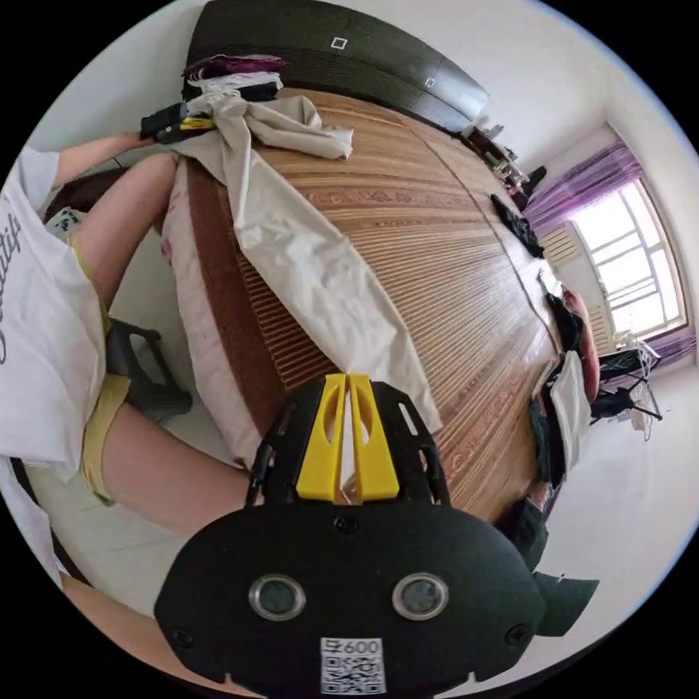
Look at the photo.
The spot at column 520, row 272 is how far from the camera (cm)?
93.1
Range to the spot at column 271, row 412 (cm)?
34.2
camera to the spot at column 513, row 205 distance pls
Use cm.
137.4
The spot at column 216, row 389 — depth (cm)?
34.0
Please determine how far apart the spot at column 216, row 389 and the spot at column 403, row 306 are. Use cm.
44.2
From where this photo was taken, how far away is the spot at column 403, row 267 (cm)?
55.5
